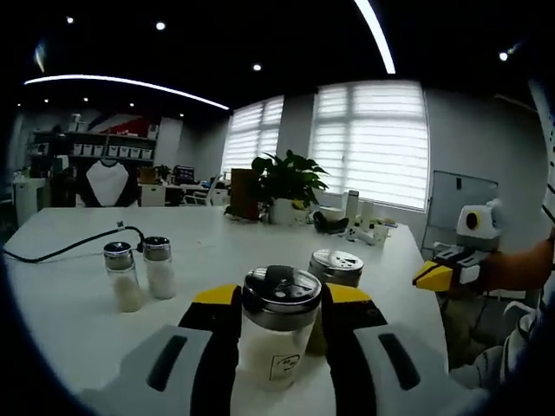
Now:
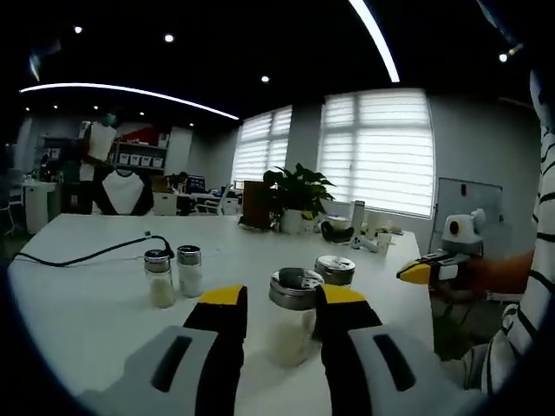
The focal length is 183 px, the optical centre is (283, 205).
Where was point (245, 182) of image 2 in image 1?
[233, 170]
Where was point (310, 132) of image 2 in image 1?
[301, 122]
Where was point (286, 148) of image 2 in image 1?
[277, 138]
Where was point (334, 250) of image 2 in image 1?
[328, 242]
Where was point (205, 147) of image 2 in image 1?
[195, 138]
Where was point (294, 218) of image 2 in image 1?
[284, 208]
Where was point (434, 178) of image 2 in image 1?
[428, 171]
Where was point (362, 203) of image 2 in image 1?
[356, 193]
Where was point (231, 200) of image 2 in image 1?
[221, 191]
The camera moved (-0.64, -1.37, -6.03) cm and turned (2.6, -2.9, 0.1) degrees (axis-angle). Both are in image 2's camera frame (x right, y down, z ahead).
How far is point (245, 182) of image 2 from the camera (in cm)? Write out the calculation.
In image 1: (233, 170)
Lens distortion: small
With the camera's turn undone = (233, 170) rotated by (-2.6, 2.9, -0.1) degrees = (243, 179)
Disparity in y = 179 − 182 = -3 px, too small to triangulate
Depth by eye ≈ 103.6 cm
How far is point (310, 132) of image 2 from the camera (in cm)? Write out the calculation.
In image 1: (301, 122)
Lens distortion: too large to triangulate
Depth by eye ≈ 279.6 cm
